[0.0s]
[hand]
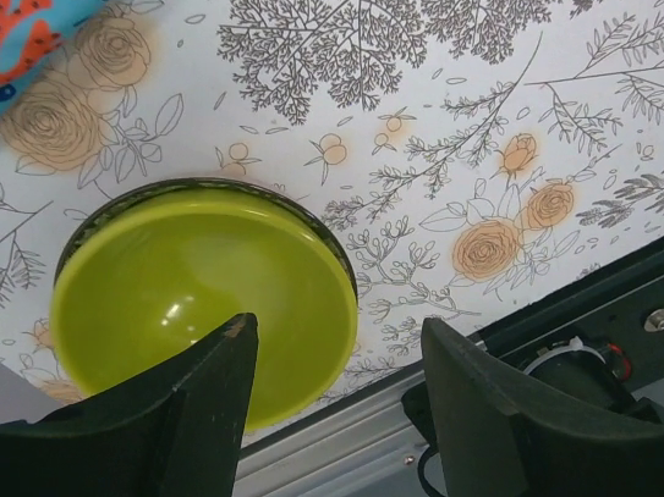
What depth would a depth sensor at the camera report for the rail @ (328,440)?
13 inches
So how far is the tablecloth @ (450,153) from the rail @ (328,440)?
9 inches
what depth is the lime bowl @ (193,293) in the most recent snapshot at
9 inches
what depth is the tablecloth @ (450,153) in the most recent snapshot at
9 inches
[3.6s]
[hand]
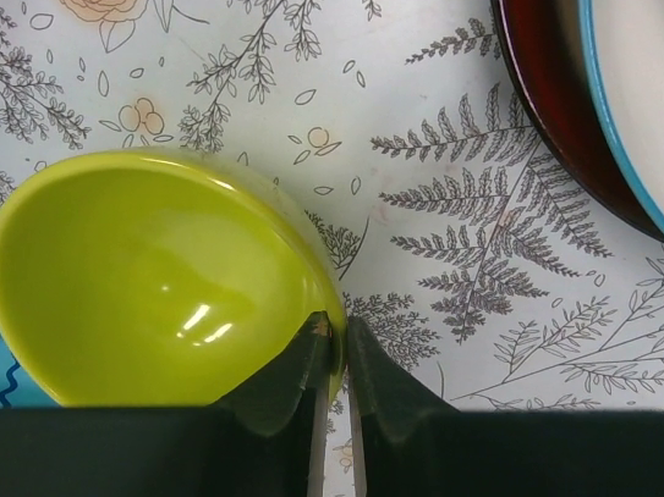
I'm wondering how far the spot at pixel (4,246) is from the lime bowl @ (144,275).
2 inches
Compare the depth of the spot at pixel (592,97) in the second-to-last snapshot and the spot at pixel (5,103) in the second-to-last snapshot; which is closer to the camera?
the spot at pixel (5,103) in the second-to-last snapshot
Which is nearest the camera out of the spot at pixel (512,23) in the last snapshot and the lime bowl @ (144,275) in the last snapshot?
the spot at pixel (512,23) in the last snapshot
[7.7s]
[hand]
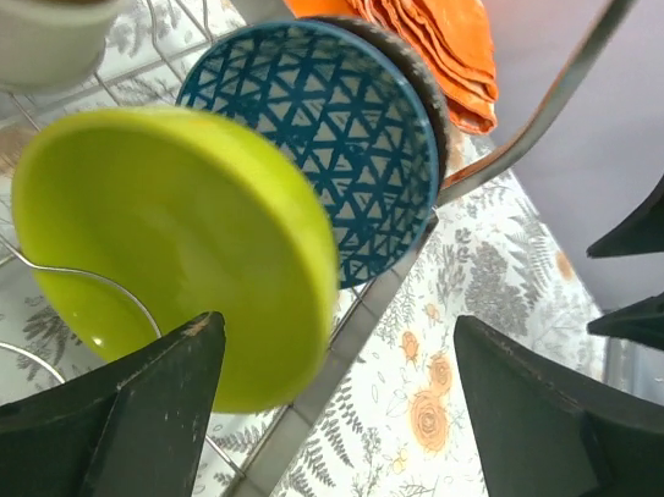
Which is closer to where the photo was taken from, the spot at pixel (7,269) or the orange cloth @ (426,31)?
the spot at pixel (7,269)
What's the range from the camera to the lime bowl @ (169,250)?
7 inches
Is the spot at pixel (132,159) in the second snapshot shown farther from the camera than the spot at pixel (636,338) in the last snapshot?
nope
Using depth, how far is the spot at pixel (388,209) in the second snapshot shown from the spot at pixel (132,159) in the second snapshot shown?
4 inches
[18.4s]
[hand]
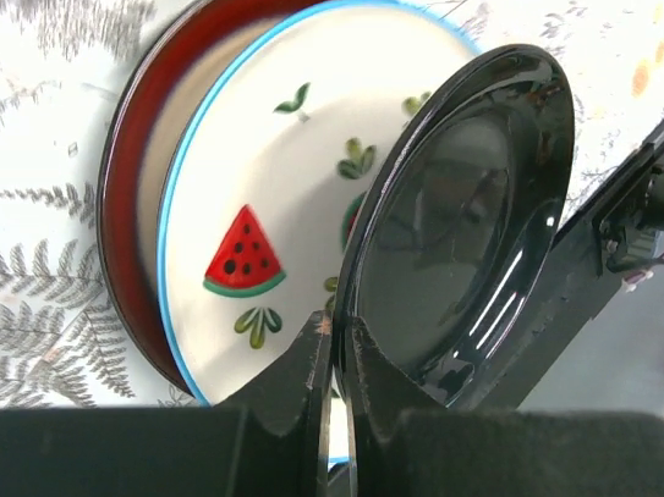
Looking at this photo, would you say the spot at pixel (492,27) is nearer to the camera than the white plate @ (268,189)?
nope
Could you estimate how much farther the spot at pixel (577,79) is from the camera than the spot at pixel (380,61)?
6 inches
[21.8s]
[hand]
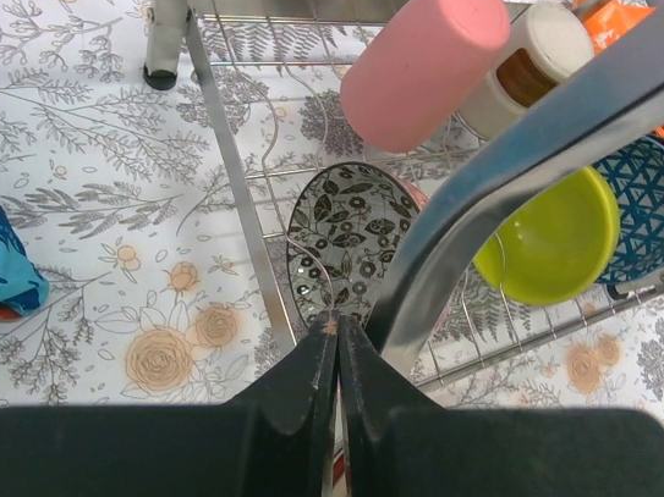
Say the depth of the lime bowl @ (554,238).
13 inches
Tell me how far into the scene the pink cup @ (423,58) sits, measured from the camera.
11 inches
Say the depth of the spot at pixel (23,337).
11 inches
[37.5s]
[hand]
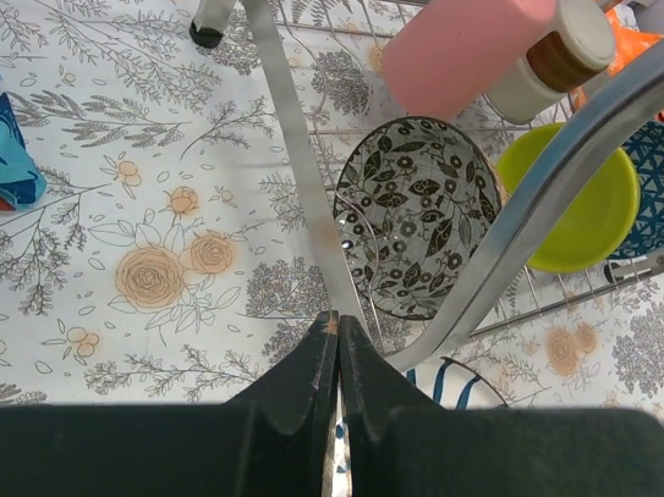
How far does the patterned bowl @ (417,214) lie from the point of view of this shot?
13 inches
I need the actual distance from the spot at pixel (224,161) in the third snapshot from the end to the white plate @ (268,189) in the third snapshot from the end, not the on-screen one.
1 inch
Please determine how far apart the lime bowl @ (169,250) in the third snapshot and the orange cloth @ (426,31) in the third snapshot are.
13 inches
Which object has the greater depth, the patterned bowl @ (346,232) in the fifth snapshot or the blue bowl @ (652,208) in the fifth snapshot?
the blue bowl
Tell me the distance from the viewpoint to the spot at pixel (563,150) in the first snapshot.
10 inches
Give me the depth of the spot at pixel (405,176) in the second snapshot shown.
7 inches
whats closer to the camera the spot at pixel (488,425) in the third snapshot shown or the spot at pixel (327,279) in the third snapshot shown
the spot at pixel (488,425) in the third snapshot shown
